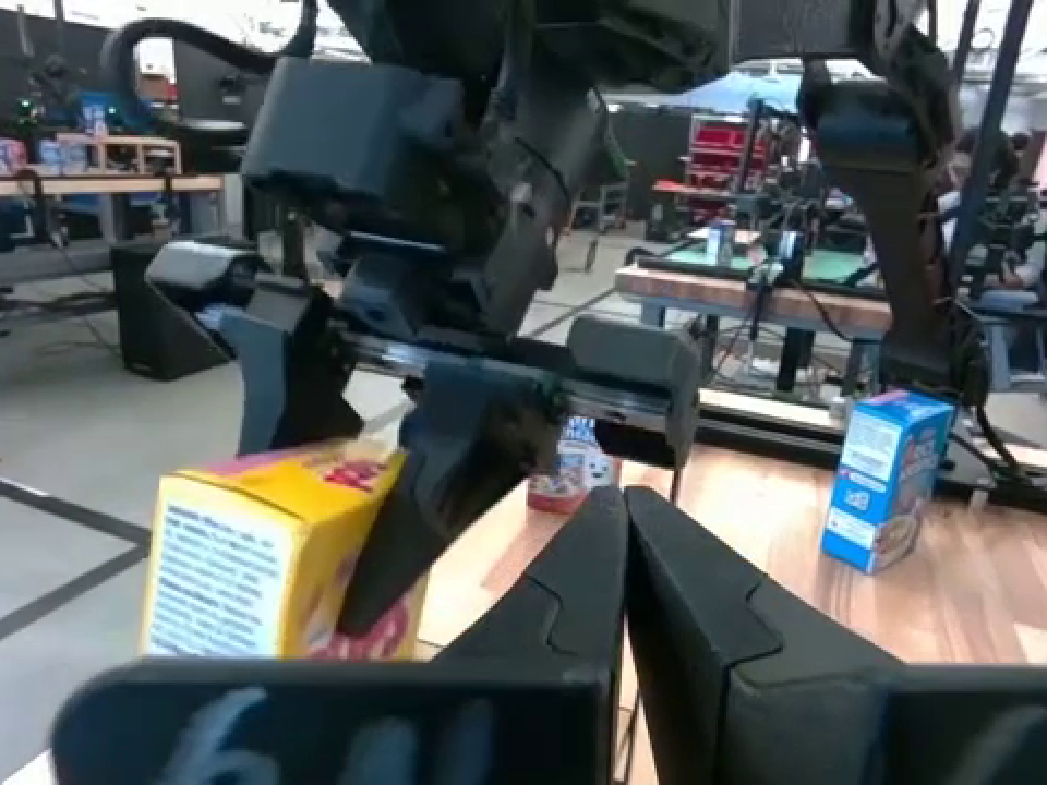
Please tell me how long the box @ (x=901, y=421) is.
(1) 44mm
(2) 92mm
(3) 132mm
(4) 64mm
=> (3)
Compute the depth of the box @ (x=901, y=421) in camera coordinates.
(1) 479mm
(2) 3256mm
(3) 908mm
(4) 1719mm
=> (1)
